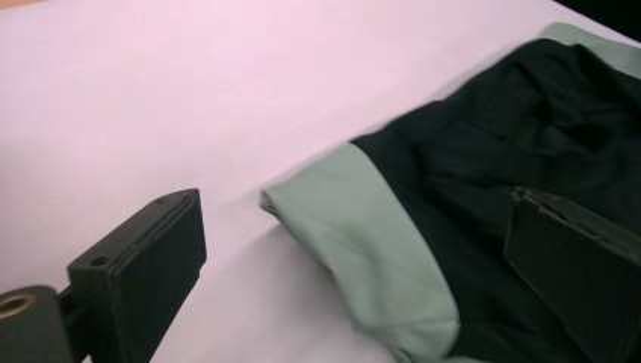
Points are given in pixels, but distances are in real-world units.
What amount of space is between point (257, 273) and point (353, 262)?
0.06 metres

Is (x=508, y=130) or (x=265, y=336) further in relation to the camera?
(x=508, y=130)

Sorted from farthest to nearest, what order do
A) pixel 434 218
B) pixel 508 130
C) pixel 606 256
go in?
pixel 508 130 → pixel 434 218 → pixel 606 256

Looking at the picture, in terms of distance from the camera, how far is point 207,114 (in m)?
0.23

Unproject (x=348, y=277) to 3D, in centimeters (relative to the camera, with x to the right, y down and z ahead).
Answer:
(1.2, 4.2, 14.5)

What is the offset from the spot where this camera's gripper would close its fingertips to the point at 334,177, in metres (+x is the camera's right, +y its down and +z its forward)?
(-0.002, -0.009, 0.058)

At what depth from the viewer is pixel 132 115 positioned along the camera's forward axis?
0.22m

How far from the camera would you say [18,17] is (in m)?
0.27

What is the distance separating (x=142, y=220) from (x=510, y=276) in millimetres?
180

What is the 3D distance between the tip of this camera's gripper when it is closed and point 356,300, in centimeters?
5.3

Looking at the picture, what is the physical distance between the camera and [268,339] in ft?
0.51

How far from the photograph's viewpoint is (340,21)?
0.33 m

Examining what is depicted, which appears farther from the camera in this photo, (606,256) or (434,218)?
(434,218)

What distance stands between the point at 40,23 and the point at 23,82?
73mm

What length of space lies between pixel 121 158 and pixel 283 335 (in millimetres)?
145

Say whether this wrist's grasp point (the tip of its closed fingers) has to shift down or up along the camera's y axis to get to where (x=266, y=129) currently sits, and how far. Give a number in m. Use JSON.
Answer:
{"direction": "up", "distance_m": 0.044}

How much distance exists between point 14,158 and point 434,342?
251mm

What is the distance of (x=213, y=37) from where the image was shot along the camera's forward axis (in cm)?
28.4

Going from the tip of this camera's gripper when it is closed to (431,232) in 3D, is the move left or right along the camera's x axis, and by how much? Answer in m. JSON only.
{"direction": "right", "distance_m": 0.054}

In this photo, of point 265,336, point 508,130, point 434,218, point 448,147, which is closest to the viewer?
point 265,336

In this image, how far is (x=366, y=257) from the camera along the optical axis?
0.494 ft

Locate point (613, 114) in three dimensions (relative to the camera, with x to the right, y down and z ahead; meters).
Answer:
(0.241, -0.056, 0.269)

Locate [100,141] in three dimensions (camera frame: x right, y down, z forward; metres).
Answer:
(-0.140, -0.025, 0.207)

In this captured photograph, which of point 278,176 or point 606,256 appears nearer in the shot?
point 606,256

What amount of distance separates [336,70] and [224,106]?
10.2 centimetres

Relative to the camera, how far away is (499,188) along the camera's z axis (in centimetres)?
20.5

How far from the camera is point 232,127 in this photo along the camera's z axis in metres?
0.23
